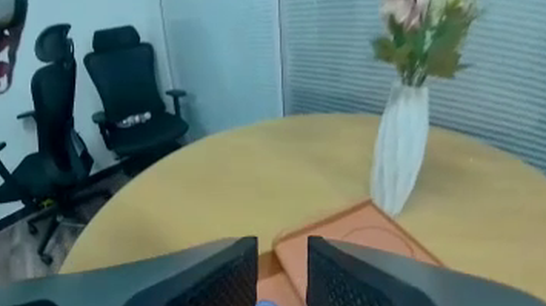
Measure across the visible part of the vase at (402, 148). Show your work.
True size ≈ 6.8 cm
Opposite edges: (375, 143), (424, 153)
Apparent size = sqrt((424 - 375)^2 + (153 - 143)^2) = 50 px
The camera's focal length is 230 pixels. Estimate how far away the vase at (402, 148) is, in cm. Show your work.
Depth = focal length * true size / apparent size = 230 * 6.8 / 50 = 31.3 cm
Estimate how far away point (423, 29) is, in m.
0.223
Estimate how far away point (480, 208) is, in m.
0.338
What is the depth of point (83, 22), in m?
1.256
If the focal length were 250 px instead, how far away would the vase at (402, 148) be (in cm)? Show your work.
Depth = focal length * true size / apparent size = 250 * 6.8 / 50 = 34.0 cm
